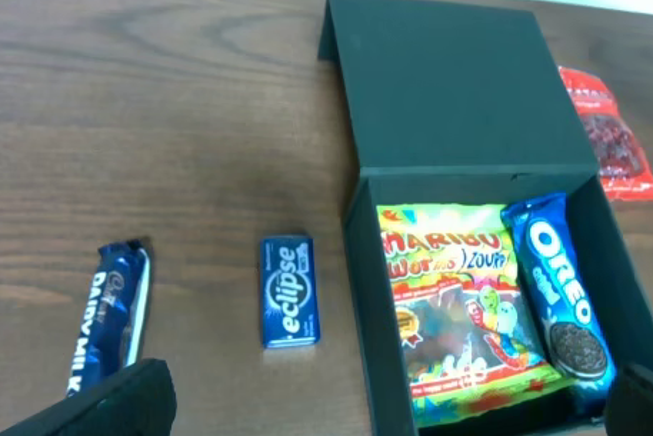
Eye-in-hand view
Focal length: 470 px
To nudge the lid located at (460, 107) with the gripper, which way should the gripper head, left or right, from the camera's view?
right

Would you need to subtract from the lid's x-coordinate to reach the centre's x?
yes

